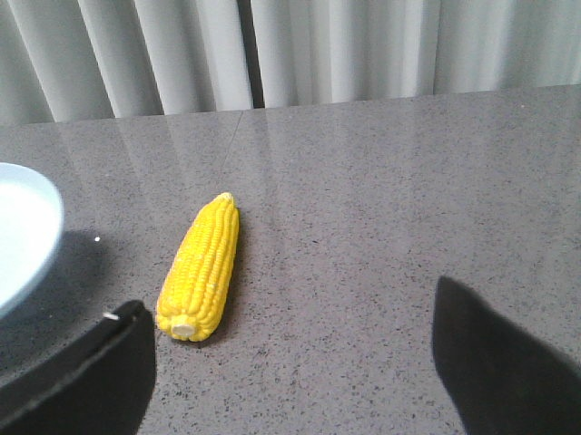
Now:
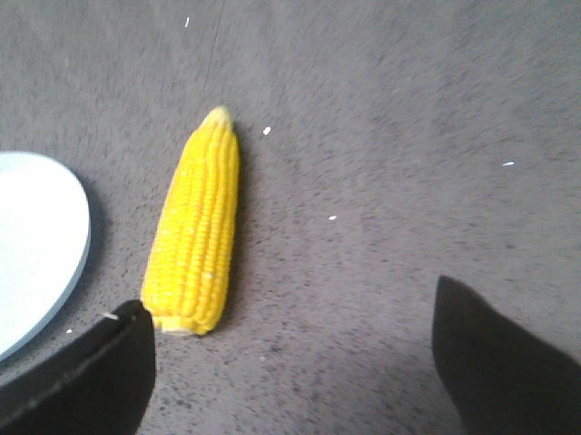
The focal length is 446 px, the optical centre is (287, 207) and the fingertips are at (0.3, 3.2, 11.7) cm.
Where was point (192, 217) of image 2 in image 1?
[202, 249]
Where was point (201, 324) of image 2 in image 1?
[202, 327]
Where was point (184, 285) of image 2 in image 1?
[193, 289]
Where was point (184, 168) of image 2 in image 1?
[197, 222]
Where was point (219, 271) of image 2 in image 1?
[219, 286]
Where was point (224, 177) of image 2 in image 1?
[228, 229]
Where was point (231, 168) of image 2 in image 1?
[232, 225]
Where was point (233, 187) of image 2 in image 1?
[234, 237]
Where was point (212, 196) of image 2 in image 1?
[218, 238]
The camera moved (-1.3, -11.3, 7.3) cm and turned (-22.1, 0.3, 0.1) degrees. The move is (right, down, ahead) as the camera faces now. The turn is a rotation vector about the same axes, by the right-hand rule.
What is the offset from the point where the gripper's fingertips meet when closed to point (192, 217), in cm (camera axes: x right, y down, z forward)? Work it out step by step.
In image 1: (202, 249)
Lens distortion: small
Corrected for the turn = (202, 249) rotated by (22.1, -0.3, -0.1) degrees = (196, 73)
Disparity in y = 73 − 217 = -144 px
Pixels from centre = 73 − 207 = -134 px
Depth = (focal length × move down − pixels from centre × move ahead) ÷ disparity = (446 × (-11.3) − (-134) × 7.3) ÷ (-144) = (-5039.8 − (-978.2)) ÷ (-144) = -4061.6 ÷ (-144) = 28.2 cm
Right of the camera = (x − centre x) × depth ÷ focal length = (192 − 287) × 28.2 ÷ 446 = -6.0 cm
Down from the camera = (y − centre y) × depth ÷ focal length = (217 − 207) × 28.2 ÷ 446 = 0.6 cm
From the fingertips = (right, down, depth) − fingertips = (-6.0, 0.6, 28.2) − (0.3, 3.2, 11.7) = (-6.3, -2.6, 16.5) cm
Between the fingers? no
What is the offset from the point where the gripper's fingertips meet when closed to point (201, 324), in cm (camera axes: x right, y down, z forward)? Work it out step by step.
In image 1: (202, 327)
Lens distortion: small
Corrected for the turn = (202, 327) rotated by (22.1, -0.3, -0.1) degrees = (202, 152)
Disparity in y = 152 − 324 = -172 px
Pixels from centre = 152 − 207 = -55 px
Depth = (focal length × move down − pixels from centre × move ahead) ÷ disparity = (446 × (-11.3) − (-55) × 7.3) ÷ (-172) = (-5039.8 − (-401.5)) ÷ (-172) = -4638.3 ÷ (-172) = 27.0 cm
Right of the camera = (x − centre x) × depth ÷ focal length = (201 − 287) × 27.0 ÷ 446 = -5.2 cm
Down from the camera = (y − centre y) × depth ÷ focal length = (324 − 207) × 27.0 ÷ 446 = 7.1 cm
From the fingertips = (right, down, depth) − fingertips = (-5.2, 7.1, 27.0) − (0.3, 3.2, 11.7) = (-5.5, 3.9, 15.3) cm
Between the fingers? no
